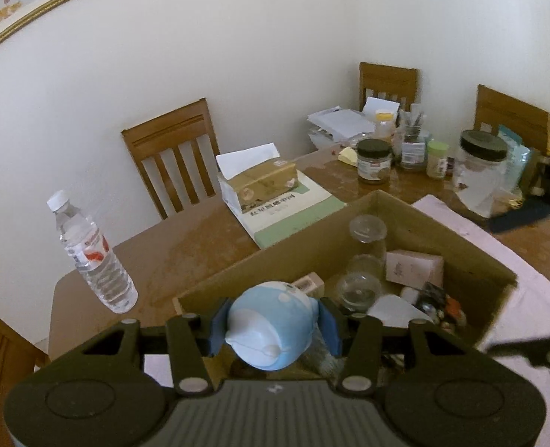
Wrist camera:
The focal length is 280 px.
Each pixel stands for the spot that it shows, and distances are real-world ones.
What distance is there between the spot at (269, 70) and the spot at (115, 125)? Roughly is fine.
Close to 736 millimetres.
How far into the scene is the spot at (113, 240), counting from the camera? Roughly is fine.
Roughly 1179 millimetres from the viewpoint.
Depth to the spot at (269, 70), please. Roughly is fine.
The spot at (269, 70) sits about 1177 millimetres away.
depth of the spot at (115, 125)
Roughly is fine.
About 971 millimetres from the camera.
